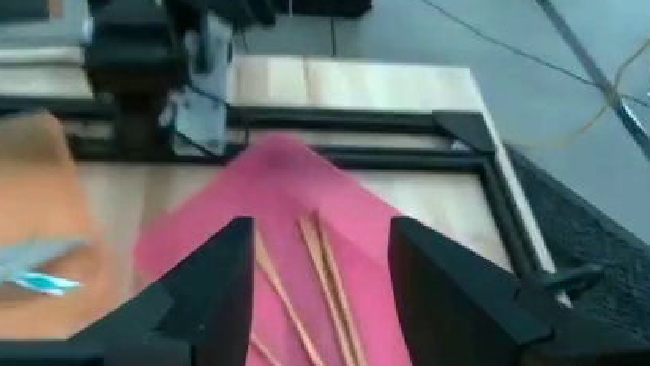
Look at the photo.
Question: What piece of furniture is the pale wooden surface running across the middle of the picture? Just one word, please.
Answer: Table

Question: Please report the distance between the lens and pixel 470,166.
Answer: It's roughly 55.3 cm from the lens.

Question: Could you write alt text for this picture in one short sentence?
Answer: A black gripper reaches over thin wooden sticks on a pink sheet, with an orange sheet to the left.

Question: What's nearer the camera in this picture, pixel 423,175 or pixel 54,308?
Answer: Pixel 54,308, I think.

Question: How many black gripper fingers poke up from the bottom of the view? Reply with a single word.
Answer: Two

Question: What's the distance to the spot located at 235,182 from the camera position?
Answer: Close to 48.5 cm.

